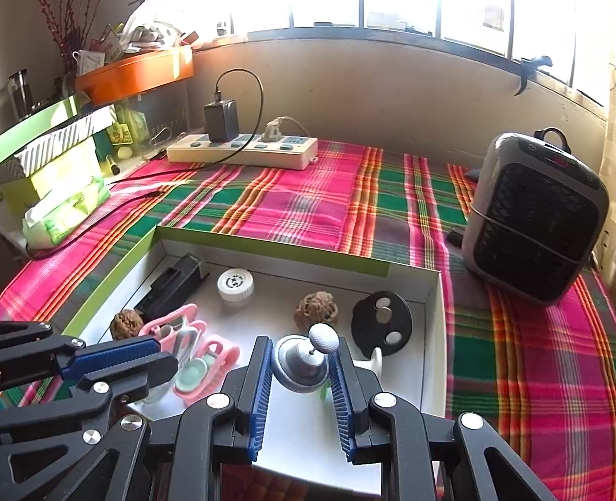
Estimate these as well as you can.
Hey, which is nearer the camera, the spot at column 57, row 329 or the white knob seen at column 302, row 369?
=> white knob seen at column 302, row 369
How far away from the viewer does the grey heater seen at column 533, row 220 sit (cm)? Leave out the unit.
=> 16.8
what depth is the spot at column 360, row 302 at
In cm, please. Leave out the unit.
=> 19.1
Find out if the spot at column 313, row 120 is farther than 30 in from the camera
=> No
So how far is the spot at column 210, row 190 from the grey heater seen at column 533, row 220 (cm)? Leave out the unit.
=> 35.3
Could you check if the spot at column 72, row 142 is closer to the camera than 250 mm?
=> No
